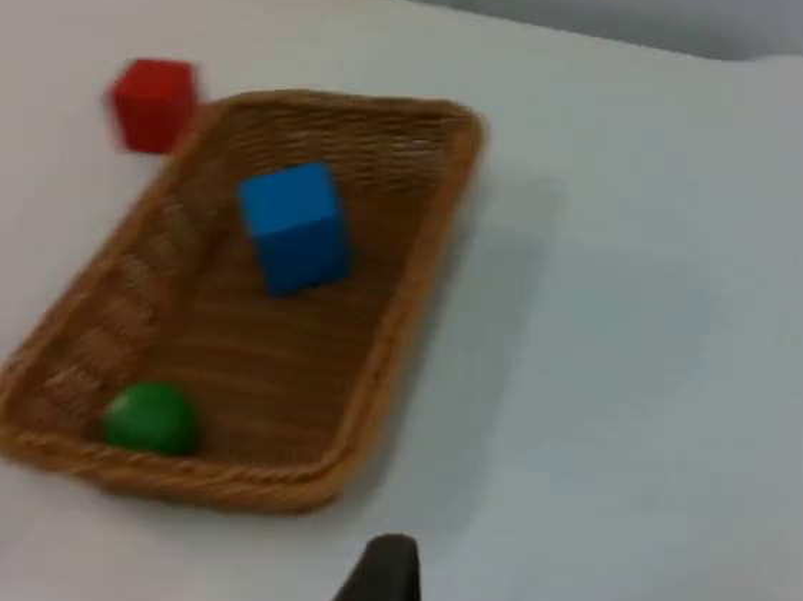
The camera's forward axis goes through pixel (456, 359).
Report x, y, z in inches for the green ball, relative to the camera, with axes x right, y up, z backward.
(-5.8, -1.1, -16.6)
